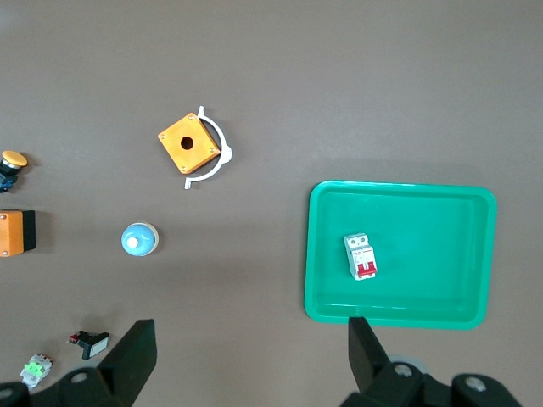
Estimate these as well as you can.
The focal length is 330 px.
Can you see the tray? (yes/no)
Yes.
What's the camera's distance to the surface at (480,189)? I need it in cm.
57.4
